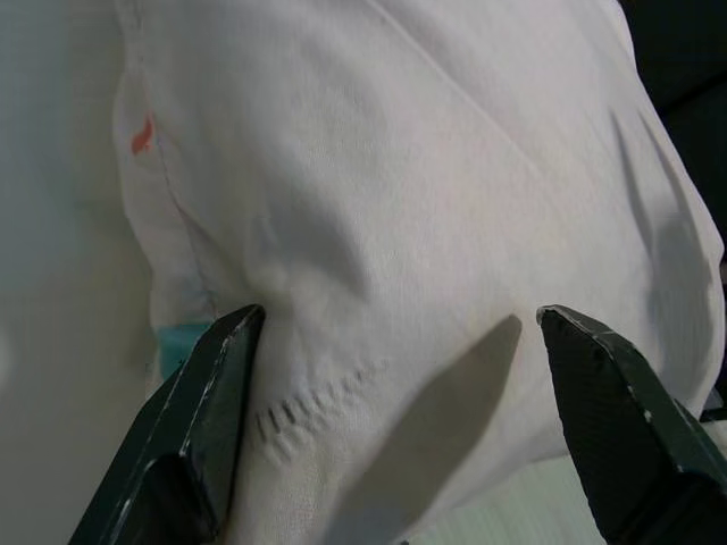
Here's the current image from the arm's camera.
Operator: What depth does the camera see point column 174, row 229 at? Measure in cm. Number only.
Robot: 11.3
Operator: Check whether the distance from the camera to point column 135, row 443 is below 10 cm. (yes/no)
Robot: Yes.
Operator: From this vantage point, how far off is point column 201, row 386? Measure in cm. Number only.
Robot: 7.5
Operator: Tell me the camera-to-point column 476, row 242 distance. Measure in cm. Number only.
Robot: 10.5
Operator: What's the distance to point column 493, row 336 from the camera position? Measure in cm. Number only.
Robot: 10.8
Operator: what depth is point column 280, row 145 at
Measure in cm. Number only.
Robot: 9.3
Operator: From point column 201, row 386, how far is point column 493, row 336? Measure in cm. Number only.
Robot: 6.5
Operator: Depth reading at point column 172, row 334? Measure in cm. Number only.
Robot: 11.1
